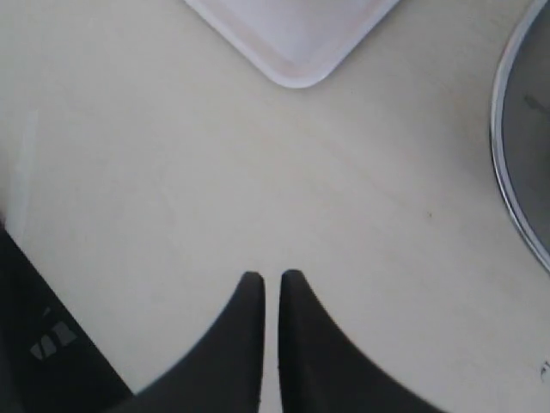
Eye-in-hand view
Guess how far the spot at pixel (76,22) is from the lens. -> roughly 0.358 m
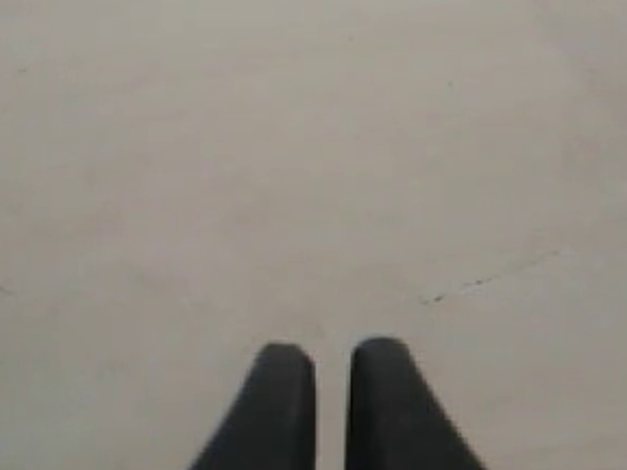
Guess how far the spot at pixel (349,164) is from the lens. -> roughly 0.392 m
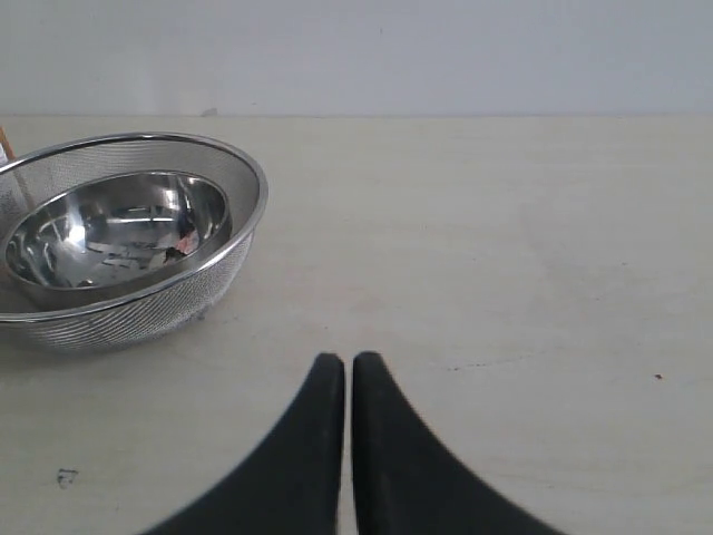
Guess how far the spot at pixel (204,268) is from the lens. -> roughly 0.299 m
